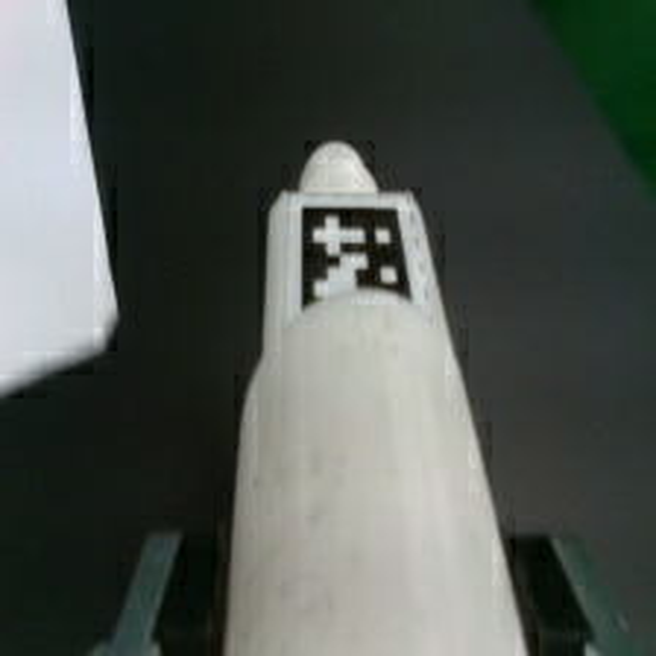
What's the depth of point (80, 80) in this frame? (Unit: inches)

7.3 in

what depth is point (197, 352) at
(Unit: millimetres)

158 mm

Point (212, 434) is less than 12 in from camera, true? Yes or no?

yes

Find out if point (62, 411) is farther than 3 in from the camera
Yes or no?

yes

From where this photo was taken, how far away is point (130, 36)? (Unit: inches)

7.8 in

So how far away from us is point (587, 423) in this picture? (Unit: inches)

6.9 in

